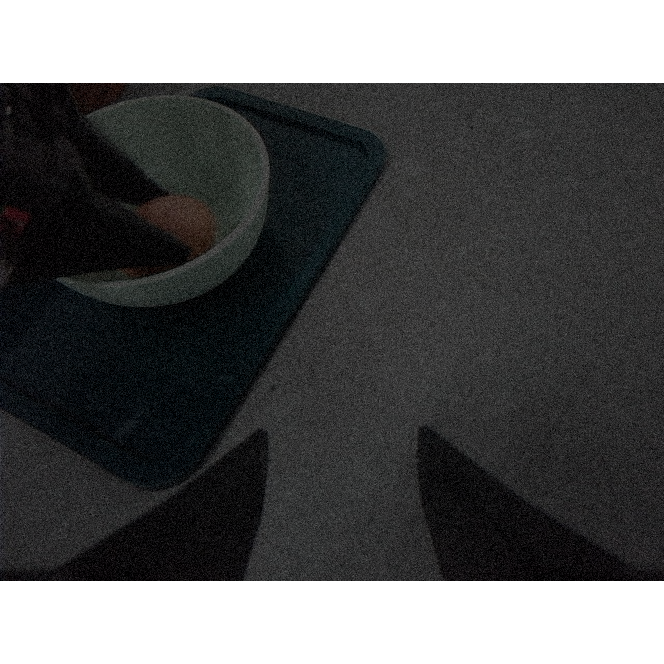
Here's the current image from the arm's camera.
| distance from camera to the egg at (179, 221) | 250 millimeters |
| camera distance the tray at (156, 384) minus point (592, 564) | 186 millimeters |
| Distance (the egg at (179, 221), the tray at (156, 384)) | 88 millimeters |
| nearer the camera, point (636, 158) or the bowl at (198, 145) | The bowl at (198, 145) |
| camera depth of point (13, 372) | 258 millimeters |
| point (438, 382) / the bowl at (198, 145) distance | 198 millimeters |
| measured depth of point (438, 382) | 254 millimeters |
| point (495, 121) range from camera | 346 millimeters |
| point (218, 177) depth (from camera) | 287 millimeters |
